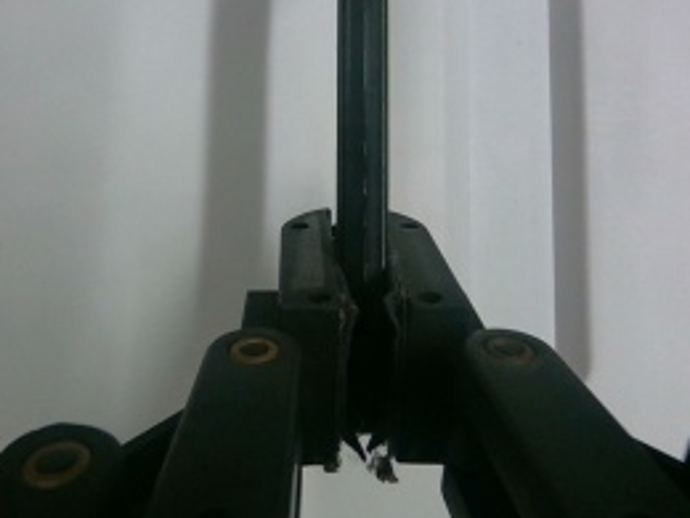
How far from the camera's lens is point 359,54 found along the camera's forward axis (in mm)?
90

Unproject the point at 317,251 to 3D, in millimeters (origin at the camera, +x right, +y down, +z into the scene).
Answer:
(-5, -1, 96)

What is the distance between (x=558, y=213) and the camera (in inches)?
7.70

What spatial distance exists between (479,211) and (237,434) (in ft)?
0.48

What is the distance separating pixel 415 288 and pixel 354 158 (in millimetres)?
23

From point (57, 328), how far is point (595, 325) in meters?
0.17

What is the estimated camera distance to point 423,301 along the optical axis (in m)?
0.09

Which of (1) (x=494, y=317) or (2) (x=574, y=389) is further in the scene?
(1) (x=494, y=317)

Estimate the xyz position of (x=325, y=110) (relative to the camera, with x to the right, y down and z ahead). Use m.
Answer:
(-0.007, -0.046, 0.177)

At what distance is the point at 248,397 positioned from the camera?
66 millimetres

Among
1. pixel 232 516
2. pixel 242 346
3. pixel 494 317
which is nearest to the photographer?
pixel 232 516

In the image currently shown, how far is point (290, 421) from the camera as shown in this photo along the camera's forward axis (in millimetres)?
62

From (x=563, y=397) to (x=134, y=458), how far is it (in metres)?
0.05

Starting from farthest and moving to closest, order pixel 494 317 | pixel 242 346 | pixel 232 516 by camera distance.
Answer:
1. pixel 494 317
2. pixel 242 346
3. pixel 232 516

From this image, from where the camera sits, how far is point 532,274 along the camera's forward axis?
0.640 feet

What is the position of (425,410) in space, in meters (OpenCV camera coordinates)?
(0.011, 0.021, 0.083)

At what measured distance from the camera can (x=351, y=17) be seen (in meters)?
0.09

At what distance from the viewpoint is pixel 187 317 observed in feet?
0.57

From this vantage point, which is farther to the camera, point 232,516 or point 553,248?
point 553,248

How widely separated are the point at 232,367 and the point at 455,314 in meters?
0.03

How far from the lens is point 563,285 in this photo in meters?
0.20

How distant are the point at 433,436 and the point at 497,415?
2.0 centimetres
